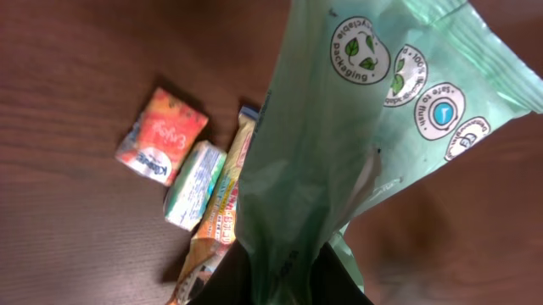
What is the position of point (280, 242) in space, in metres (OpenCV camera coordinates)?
(0.002, 0.025, 0.078)

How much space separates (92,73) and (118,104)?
0.110 feet

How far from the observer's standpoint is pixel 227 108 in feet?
0.969

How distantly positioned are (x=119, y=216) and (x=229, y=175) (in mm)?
109

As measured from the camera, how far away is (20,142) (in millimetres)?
225

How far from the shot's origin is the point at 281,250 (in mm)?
77

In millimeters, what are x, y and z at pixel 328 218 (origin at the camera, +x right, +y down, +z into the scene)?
(16, 18, 78)

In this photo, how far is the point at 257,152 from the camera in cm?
8.6

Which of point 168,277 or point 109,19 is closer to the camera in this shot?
point 109,19

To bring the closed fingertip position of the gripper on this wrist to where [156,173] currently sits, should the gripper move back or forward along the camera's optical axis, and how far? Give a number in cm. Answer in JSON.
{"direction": "forward", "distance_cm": 14.8}

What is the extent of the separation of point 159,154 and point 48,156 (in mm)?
91

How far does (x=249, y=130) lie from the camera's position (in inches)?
11.13

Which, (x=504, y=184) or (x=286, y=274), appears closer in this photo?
(x=286, y=274)

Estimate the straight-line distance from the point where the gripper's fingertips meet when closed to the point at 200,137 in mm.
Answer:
206

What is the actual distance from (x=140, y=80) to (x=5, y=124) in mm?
109

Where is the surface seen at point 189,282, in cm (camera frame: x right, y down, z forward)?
(-7.3, 11.3, 23.9)

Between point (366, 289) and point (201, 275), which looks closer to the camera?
point (201, 275)

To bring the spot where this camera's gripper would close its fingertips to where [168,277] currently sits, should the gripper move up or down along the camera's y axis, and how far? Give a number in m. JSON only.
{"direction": "down", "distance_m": 0.091}

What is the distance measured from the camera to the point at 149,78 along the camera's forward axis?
0.865ft

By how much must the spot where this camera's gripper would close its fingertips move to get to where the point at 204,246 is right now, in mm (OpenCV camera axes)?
(-63, 54, 163)

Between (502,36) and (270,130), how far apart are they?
0.642m

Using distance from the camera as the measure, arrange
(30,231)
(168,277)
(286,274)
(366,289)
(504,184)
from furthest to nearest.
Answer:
(504,184) → (366,289) → (168,277) → (30,231) → (286,274)

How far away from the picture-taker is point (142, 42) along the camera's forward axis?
0.261 metres

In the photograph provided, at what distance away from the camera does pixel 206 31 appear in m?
0.285

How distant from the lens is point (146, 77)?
263mm

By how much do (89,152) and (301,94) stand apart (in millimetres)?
237

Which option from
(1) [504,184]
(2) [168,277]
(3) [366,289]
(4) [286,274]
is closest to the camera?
(4) [286,274]
